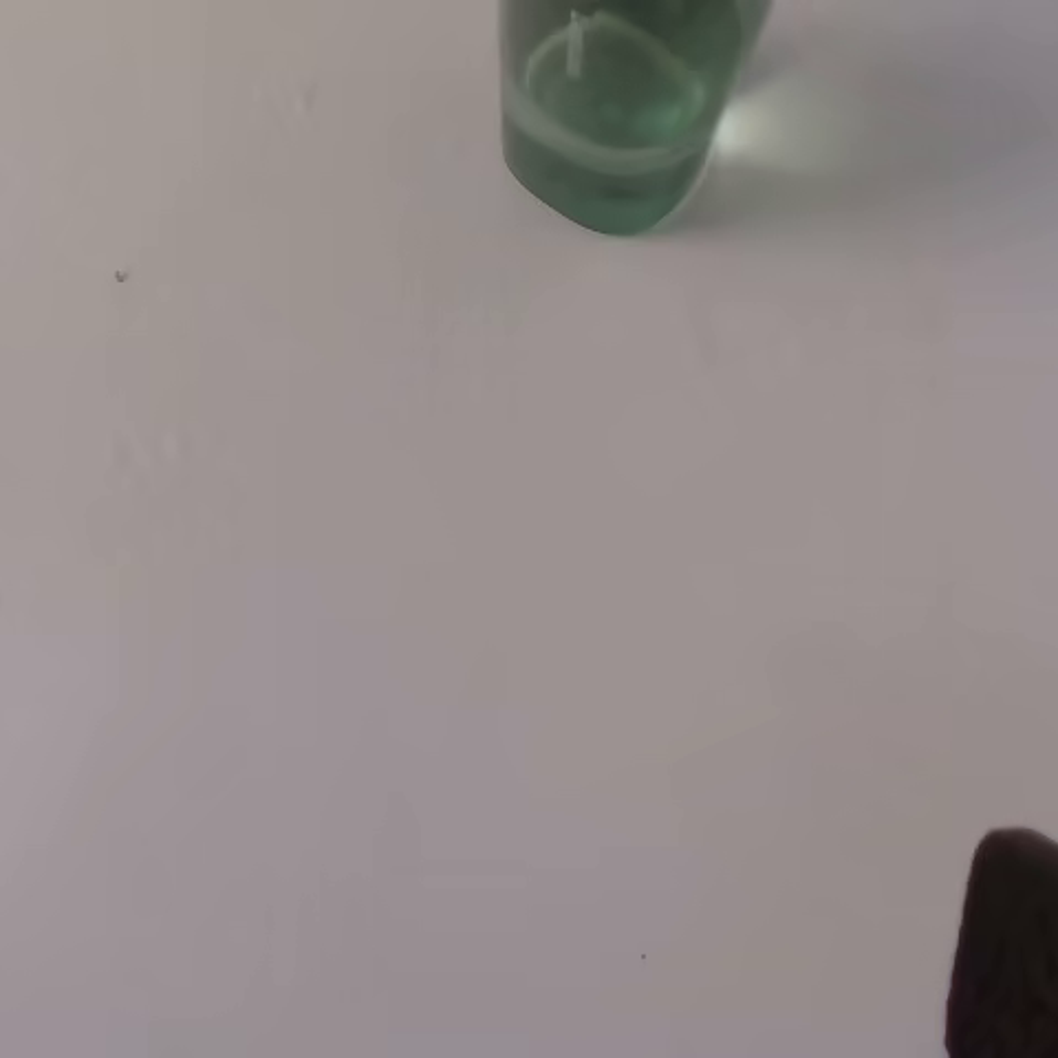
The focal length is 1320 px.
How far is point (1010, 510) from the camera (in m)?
0.41
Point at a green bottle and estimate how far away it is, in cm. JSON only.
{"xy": [616, 87], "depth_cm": 34.5}
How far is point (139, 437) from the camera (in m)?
0.43
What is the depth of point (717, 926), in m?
0.40
